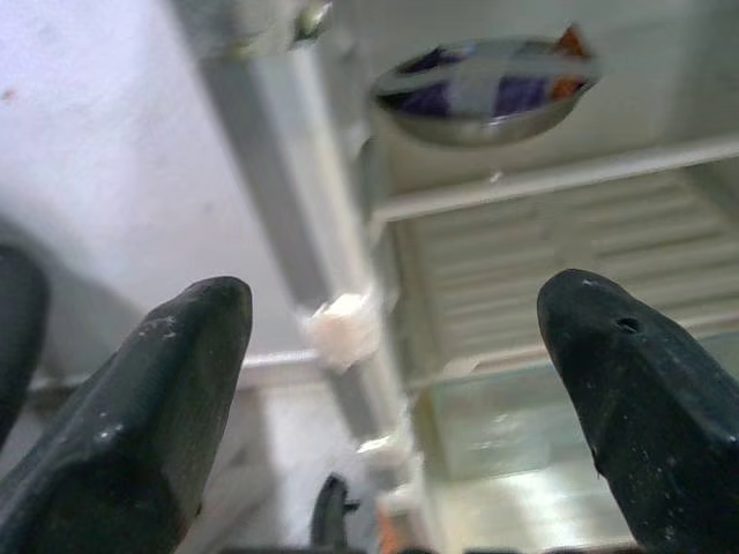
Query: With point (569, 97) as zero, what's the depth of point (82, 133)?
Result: 30.7 cm.
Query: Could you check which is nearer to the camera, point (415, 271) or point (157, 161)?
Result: Point (415, 271).
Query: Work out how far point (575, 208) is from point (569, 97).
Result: 18.7 cm.
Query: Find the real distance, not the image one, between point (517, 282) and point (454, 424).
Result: 14.9 cm.
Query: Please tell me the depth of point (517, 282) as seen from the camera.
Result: 42.0 cm.
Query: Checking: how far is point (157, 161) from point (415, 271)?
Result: 41.1 cm.
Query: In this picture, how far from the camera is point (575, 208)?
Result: 46.8 cm.
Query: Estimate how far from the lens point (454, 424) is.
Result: 45.0 cm.
